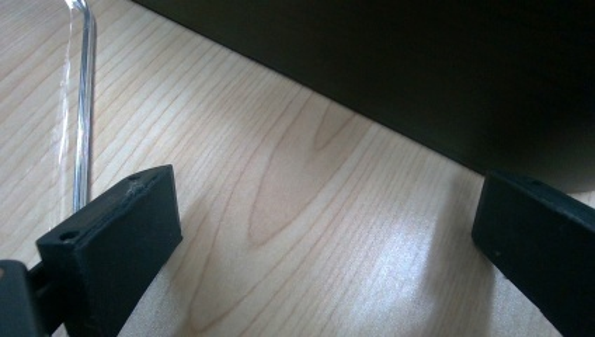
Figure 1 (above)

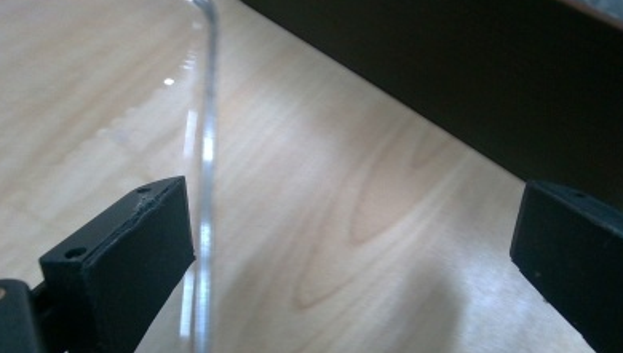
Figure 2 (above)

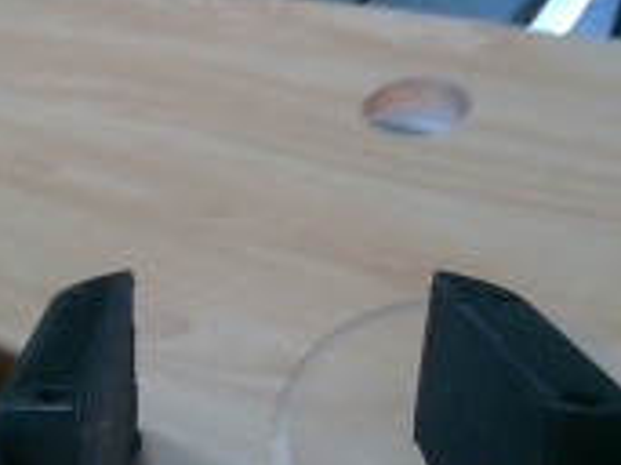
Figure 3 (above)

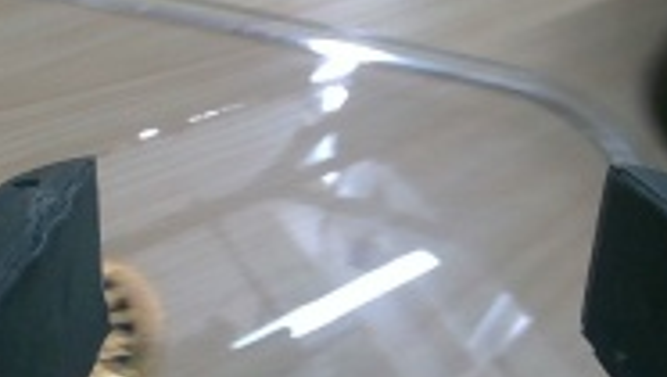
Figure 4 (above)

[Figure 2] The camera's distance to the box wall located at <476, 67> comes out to 11 centimetres.
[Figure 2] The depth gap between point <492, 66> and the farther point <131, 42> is 6 centimetres.
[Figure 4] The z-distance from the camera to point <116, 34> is 22 centimetres.
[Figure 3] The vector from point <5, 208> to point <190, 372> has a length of 14 centimetres.
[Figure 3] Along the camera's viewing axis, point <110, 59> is 45 centimetres out.
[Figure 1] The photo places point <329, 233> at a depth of 9 centimetres.
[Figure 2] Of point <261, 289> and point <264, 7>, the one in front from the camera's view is point <261, 289>.
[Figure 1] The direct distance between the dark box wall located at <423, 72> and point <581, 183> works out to 5 centimetres.
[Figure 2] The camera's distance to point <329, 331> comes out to 11 centimetres.
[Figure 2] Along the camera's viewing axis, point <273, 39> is 16 centimetres out.
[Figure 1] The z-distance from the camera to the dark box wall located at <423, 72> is 8 centimetres.
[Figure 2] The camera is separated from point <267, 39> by 16 centimetres.
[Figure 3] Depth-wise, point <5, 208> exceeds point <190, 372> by 8 centimetres.
